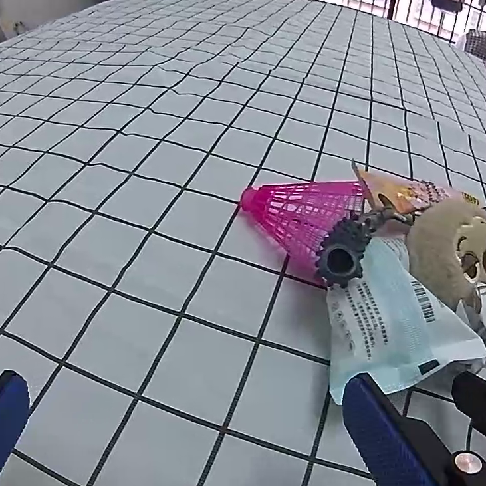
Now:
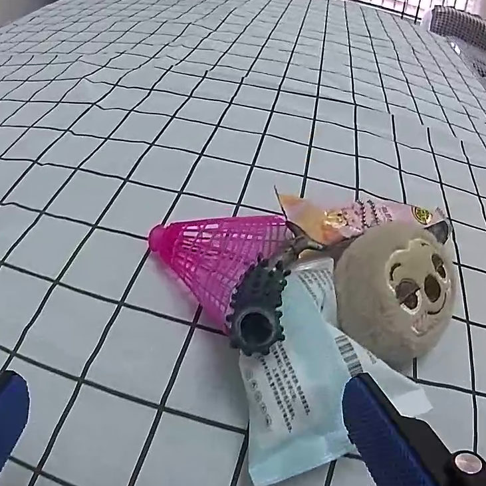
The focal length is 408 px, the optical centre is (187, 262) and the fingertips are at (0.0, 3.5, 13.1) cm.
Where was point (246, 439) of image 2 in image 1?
[328, 367]
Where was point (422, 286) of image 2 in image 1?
[481, 260]
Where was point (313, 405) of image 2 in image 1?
[391, 336]
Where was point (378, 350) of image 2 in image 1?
[446, 302]
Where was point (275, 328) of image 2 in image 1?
[356, 265]
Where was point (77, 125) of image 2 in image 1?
[155, 105]
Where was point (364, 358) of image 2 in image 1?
[434, 302]
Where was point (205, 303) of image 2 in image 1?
[295, 251]
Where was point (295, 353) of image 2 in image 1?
[377, 290]
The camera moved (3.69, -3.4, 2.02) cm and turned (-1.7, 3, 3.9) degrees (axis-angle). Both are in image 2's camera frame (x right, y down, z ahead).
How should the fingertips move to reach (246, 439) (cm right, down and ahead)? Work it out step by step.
Same point in image 1: (328, 367)
Lens distortion: large, but it mostly cancels out here
Without the rotation = (328, 367) rotated by (1.7, -3, -3.9) degrees = (310, 344)
Disparity in y = 344 - 439 = -95 px
Pixels from centre = 344 - 262 = 82 px
Depth = (focal length · move down - pixels from centre · move ahead) / disparity = (408 · (-3.4) - 82 · 2.02) / (-95) = (-1387.2 - 165.64) / (-95) = -1552.84 / (-95) = 16.3 cm
Right of the camera ≈ 2.6 cm
Down from the camera ≈ 7.7 cm
Offset = (right, down, depth) - fingertips = (2.6, 7.7, 16.3) - (0.0, 3.5, 13.1) = (2.6, 4.2, 3.2) cm
Would closing now pinch that exact spot? no
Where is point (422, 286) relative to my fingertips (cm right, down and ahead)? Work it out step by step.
Same point in image 1: (481, 260)
Lens distortion: too large to triangulate
Depth ≈ 16.3 cm
Right of the camera ≈ 10.7 cm
Down from the camera ≈ 1.1 cm
Offset = (right, down, depth) - fingertips = (10.7, 1.1, 16.3) - (0.0, 3.5, 13.1) = (10.7, -2.4, 3.2) cm
Would closing now pinch that exact spot? no
